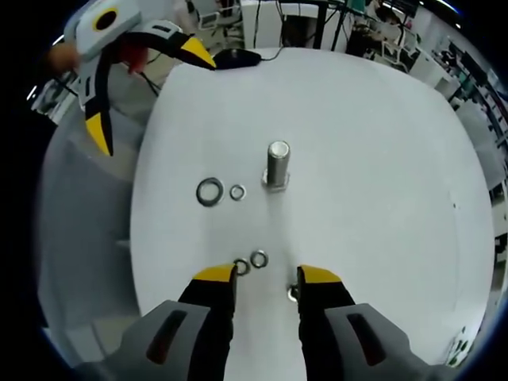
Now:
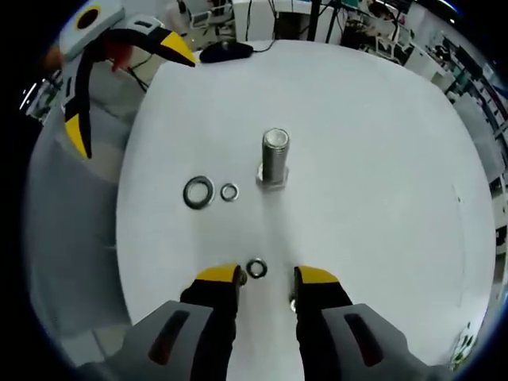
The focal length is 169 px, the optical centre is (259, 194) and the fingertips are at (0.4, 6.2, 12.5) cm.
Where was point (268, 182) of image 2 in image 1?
[272, 185]
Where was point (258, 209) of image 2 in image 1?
[262, 209]
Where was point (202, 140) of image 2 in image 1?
[213, 144]
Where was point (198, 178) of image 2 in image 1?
[210, 179]
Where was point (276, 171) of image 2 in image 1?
[279, 176]
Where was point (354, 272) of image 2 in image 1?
[355, 273]
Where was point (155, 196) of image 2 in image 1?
[170, 194]
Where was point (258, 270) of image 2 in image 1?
[260, 261]
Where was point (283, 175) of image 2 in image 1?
[285, 179]
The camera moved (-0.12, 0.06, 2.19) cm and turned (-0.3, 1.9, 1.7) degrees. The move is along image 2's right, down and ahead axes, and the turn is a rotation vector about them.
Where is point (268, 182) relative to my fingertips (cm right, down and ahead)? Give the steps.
Same point in image 1: (272, 185)
Lens distortion: small
Corrected for the turn = (272, 185) rotated by (0.3, -1.9, -1.7) degrees = (266, 184)
Shift in x = 266 - 268 = -2 px, too small to triangulate
Depth by eye ≈ 15.8 cm
Right of the camera = (x - centre x) · depth / focal length = (268 - 259) · 15.8 / 169 = 0.8 cm
Down from the camera = (y - centre y) · depth / focal length = (182 - 194) · 15.8 / 169 = -1.1 cm
From the fingertips = (right, down, depth) - fingertips = (0.8, -1.1, 15.8) - (0.4, 6.2, 12.5) = (0.4, -7.3, 3.3) cm
If I closed now, would that point be between the fingertips? no
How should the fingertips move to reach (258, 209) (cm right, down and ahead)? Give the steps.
Same point in image 1: (262, 209)
Lens distortion: small
Corrected for the turn = (262, 209) rotated by (0.3, -1.9, -1.7) degrees = (257, 208)
Shift in x = 257 - 258 = -1 px, too small to triangulate
Depth by eye ≈ 16.1 cm
Right of the camera = (x - centre x) · depth / focal length = (258 - 259) · 16.1 / 169 = -0.1 cm
Down from the camera = (y - centre y) · depth / focal length = (209 - 194) · 16.1 / 169 = 1.4 cm
From the fingertips = (right, down, depth) - fingertips = (-0.1, 1.4, 16.1) - (0.4, 6.2, 12.5) = (-0.5, -4.8, 3.6) cm
If I closed now, would that point be between the fingertips? no
